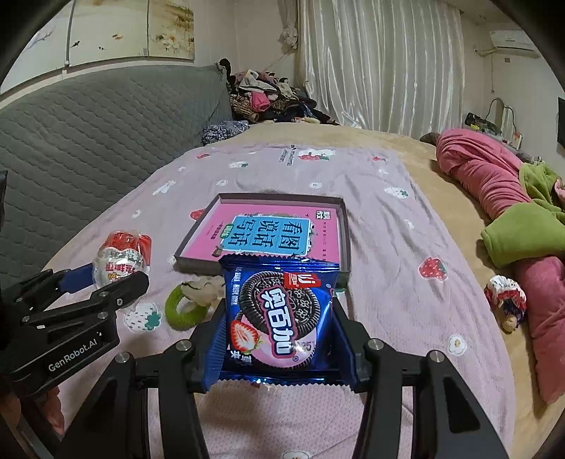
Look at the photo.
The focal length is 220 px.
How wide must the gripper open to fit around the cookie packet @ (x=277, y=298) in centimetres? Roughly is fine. 5 centimeters
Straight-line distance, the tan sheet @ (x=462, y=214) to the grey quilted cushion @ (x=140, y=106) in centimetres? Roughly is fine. 132 centimeters
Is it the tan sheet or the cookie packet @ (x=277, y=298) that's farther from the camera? The tan sheet
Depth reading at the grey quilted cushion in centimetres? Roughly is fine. 68 centimeters
